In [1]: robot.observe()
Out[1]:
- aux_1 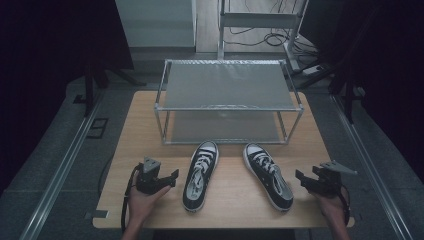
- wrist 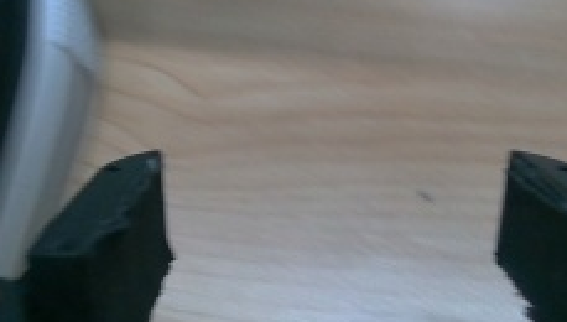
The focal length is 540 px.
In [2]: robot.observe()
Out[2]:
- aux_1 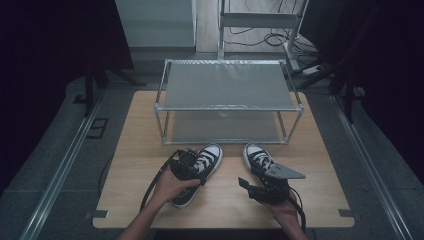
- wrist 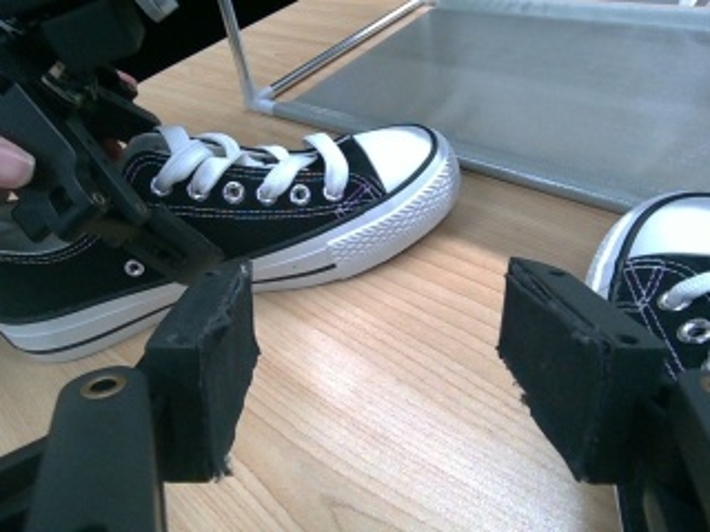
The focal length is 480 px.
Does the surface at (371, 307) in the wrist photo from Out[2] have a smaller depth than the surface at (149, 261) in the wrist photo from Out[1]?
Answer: No.
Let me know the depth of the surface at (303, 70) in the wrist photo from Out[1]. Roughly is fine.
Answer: 181 mm.
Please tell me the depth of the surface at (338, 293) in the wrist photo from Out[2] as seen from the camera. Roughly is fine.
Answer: 247 mm.
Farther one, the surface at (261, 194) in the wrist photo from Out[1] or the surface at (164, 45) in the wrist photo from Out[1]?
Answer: The surface at (164, 45) in the wrist photo from Out[1].
